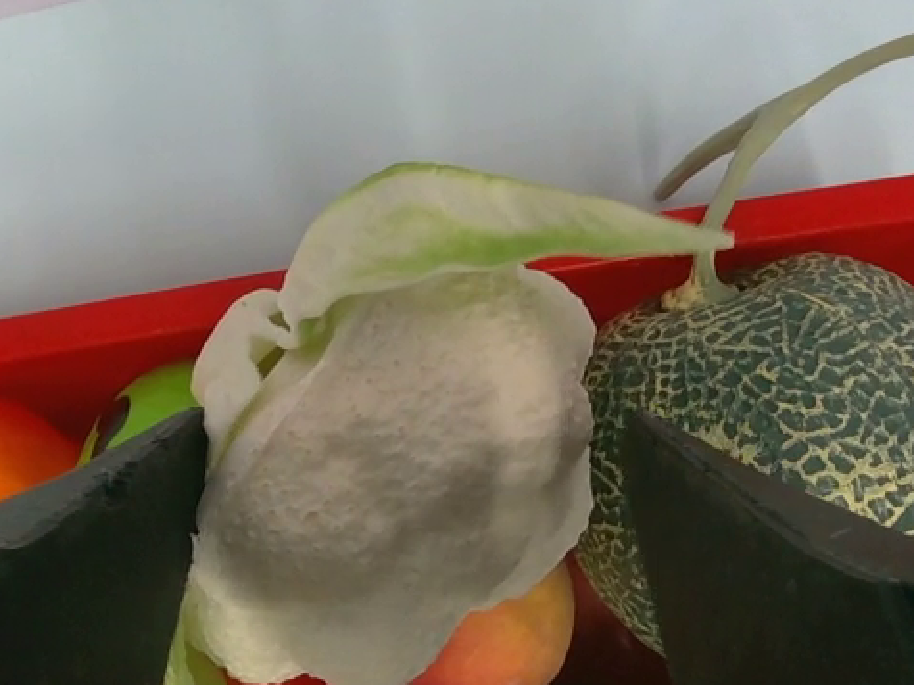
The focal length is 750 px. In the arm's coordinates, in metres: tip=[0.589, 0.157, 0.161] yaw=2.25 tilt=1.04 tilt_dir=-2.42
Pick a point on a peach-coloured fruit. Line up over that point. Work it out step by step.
Peach-coloured fruit: pixel (500, 659)
Going straight down, the gripper lands at: (415, 431)
Error right in the picture ~ 0.016 m
Error up in the picture ~ -0.059 m
Picture right, in the arm's axes = (cos(yaw), sin(yaw)) = (cos(2.25), sin(2.25)) = (-0.628, 0.778)
Picture up, in the arm's axes = (-sin(yaw), cos(yaw)) = (-0.778, -0.628)
Move = error right * picture right + error up * picture up = 0.016 * (-0.628, 0.778) + (-0.059) * (-0.778, -0.628) = (0.036, 0.050) m
Target = tip + move = (0.589, 0.157) + (0.036, 0.050) = (0.625, 0.207) m
Distance to move = sqrt(0.036**2 + 0.050**2) = 0.062 m
Lined up before the move (within 0.02 m)? 0.062 >= 0.02, so no
